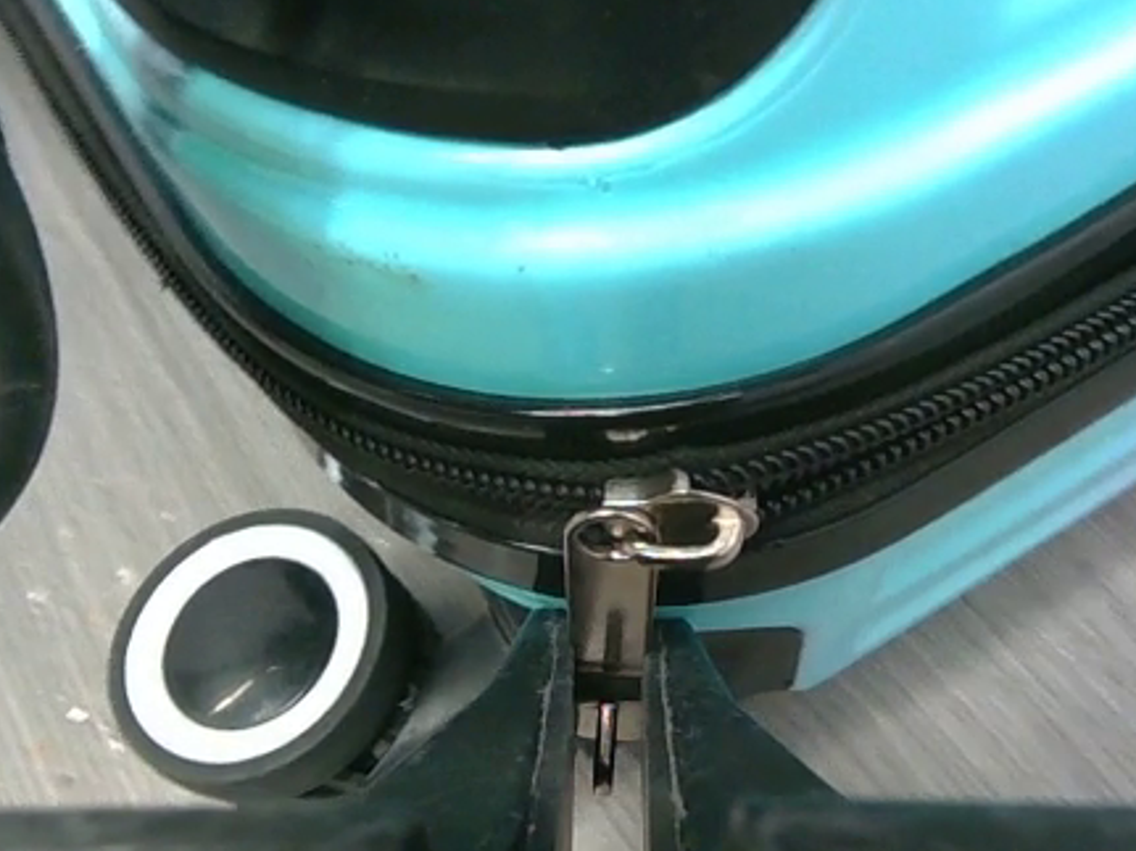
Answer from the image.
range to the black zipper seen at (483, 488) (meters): 0.11
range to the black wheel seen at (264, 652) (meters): 0.19
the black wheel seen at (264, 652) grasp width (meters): 0.06
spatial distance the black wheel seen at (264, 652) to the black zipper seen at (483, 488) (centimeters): 10
